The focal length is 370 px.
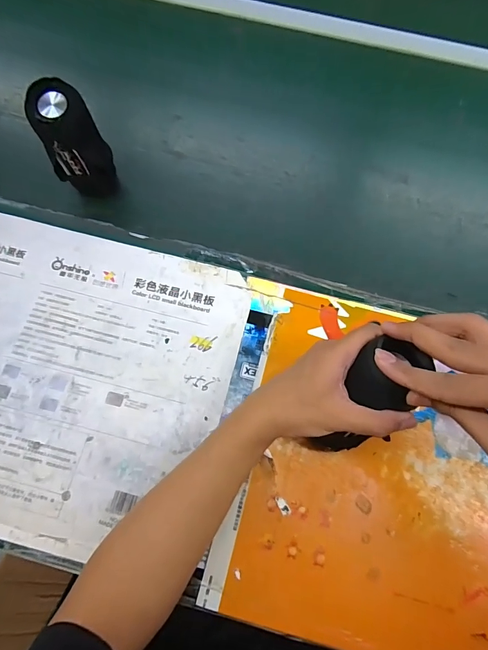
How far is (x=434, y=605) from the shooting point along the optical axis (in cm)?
37.9

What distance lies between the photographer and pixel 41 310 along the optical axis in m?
0.472

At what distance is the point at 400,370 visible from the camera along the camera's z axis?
0.926ft

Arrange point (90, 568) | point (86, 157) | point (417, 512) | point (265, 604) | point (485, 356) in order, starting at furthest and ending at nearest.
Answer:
point (86, 157)
point (417, 512)
point (265, 604)
point (90, 568)
point (485, 356)

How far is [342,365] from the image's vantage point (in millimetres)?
324

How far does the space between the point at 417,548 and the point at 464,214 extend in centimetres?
46.9

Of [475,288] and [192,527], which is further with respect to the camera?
[475,288]

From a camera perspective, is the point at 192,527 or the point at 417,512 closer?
the point at 192,527

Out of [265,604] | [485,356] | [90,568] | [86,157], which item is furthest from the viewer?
[86,157]

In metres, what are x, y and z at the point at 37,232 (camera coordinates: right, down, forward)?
(-0.283, -0.127, 0.504)

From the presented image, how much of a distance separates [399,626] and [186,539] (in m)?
0.235

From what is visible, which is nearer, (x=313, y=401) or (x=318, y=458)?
(x=313, y=401)

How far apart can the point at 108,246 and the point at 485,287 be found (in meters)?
0.527

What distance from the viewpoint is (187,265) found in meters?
0.497

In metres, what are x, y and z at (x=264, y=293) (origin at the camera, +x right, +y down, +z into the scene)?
(0.027, -0.042, 0.487)

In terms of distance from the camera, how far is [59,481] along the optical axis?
16.13 inches

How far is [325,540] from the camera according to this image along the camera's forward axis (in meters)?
0.396

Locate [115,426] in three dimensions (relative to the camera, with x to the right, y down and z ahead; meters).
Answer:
(-0.150, 0.119, 0.430)

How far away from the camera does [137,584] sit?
0.320 metres

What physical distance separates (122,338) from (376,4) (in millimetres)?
1167

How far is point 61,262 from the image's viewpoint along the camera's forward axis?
493 millimetres

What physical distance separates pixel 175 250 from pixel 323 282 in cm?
20.7

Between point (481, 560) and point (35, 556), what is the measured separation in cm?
47.4
